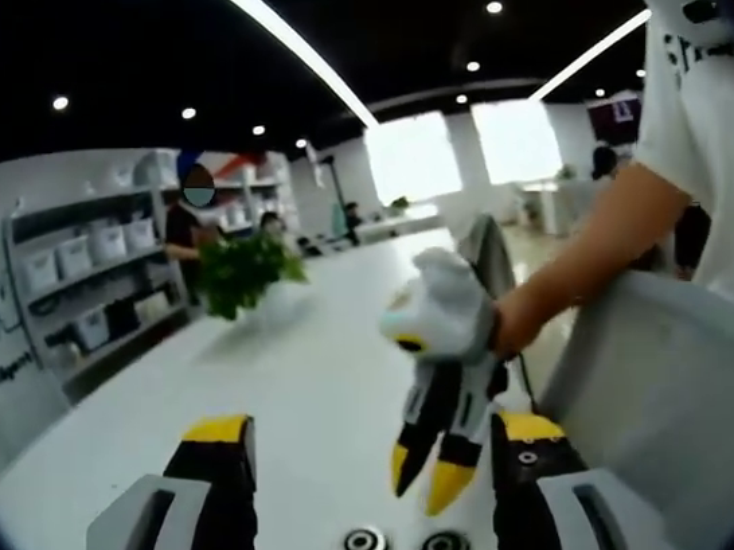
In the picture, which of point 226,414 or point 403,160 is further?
point 403,160

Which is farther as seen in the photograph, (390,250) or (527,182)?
(527,182)

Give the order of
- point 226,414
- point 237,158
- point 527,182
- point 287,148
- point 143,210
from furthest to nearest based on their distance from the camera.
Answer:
point 287,148 > point 527,182 > point 237,158 > point 143,210 > point 226,414

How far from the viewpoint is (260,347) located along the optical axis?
2.228 feet

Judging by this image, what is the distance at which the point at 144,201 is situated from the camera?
6.389ft

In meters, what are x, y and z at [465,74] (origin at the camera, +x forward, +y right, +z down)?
(3.514, 1.556, -3.179)

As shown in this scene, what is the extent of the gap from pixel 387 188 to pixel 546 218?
286.4 cm

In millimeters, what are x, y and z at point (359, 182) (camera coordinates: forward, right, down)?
(5260, -139, -1770)

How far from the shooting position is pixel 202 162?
3.153m

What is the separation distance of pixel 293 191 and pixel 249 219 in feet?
6.756

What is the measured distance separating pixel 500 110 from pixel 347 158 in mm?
3122

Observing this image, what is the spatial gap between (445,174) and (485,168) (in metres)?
0.774

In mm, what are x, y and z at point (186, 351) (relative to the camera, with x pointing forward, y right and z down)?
(775, -591, 246)

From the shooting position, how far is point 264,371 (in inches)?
21.58

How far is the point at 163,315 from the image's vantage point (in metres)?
1.904

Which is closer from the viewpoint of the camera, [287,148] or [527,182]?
[527,182]

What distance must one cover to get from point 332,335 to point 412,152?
4.985m

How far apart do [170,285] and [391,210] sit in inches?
125.64

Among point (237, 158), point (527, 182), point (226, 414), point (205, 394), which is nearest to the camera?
point (226, 414)

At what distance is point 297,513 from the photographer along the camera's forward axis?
212 mm

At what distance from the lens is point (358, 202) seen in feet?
17.551

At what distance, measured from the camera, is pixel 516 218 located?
4.728 m

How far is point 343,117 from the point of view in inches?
174.47
